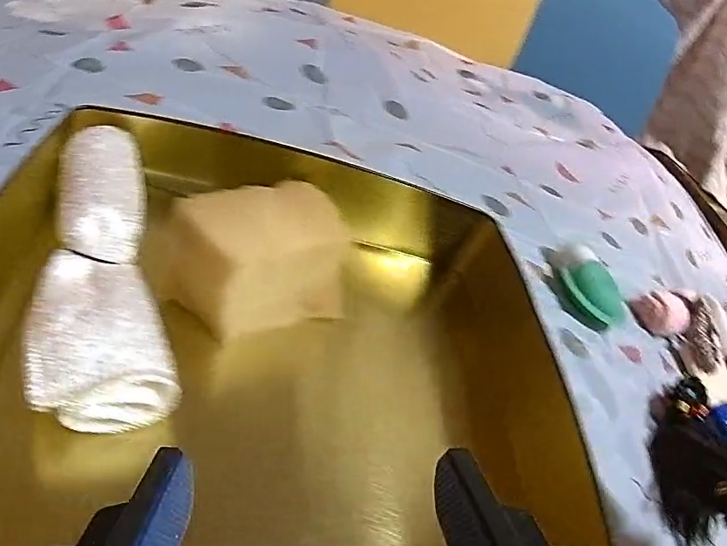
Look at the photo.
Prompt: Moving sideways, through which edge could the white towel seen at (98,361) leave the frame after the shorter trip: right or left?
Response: left

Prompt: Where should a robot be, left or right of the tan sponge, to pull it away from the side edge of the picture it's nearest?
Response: right

